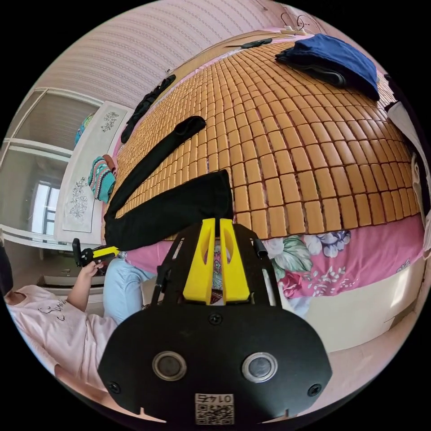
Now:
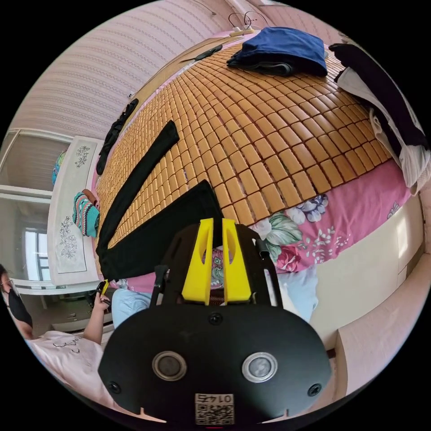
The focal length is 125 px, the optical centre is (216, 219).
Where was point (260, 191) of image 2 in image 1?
[283, 206]
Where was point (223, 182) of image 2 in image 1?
[246, 184]
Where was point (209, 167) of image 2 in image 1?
[235, 163]
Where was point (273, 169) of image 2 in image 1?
[304, 185]
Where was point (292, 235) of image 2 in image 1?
[302, 263]
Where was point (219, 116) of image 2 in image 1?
[257, 110]
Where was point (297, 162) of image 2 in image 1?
[332, 186]
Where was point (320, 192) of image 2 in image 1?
[345, 228]
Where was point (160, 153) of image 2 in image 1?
[186, 134]
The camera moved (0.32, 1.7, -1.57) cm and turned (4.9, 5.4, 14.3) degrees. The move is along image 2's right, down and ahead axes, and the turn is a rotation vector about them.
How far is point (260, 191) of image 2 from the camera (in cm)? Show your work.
In image 1: (283, 206)
Lens distortion: too large to triangulate
Depth ≈ 16.4 cm
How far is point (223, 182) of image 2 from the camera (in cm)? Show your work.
In image 1: (246, 184)
Lens distortion: small
Corrected for the turn = (246, 184) rotated by (-4.9, -5.4, -14.3) degrees = (226, 191)
Disparity in y = 191 − 182 = 9 px, too small to triangulate
Depth ≈ 19.2 cm
